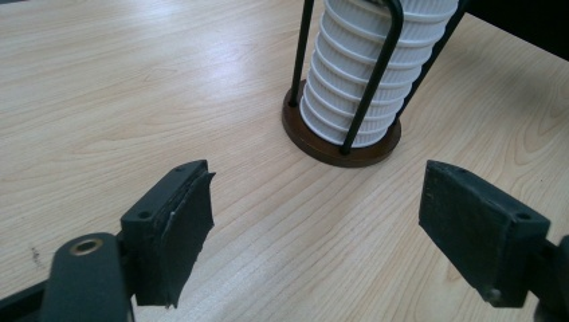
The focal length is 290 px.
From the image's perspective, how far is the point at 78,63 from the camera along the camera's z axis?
26.6 cm

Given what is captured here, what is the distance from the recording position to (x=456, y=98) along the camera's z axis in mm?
321

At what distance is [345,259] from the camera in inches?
7.39

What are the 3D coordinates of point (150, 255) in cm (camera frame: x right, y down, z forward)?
(-3.0, 2.1, 6.5)

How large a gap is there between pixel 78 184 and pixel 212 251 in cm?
10.3

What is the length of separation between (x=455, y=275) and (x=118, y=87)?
301mm

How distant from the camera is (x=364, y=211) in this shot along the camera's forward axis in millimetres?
212

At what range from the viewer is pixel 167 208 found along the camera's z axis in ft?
0.230

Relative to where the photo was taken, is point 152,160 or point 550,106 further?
point 550,106

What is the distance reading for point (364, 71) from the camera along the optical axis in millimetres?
182

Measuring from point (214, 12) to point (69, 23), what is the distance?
0.155 metres

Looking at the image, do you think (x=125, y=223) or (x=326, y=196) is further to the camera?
(x=326, y=196)

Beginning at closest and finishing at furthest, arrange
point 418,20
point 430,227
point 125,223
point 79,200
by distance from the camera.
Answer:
1. point 125,223
2. point 430,227
3. point 418,20
4. point 79,200

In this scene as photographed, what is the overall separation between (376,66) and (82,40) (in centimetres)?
28.9

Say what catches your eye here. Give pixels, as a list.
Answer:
- dark wire holder (360, 112)

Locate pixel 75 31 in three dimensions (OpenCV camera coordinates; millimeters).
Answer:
(-215, -133, 296)

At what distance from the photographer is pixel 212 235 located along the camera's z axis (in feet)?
0.607

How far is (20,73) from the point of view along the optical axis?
0.815 ft
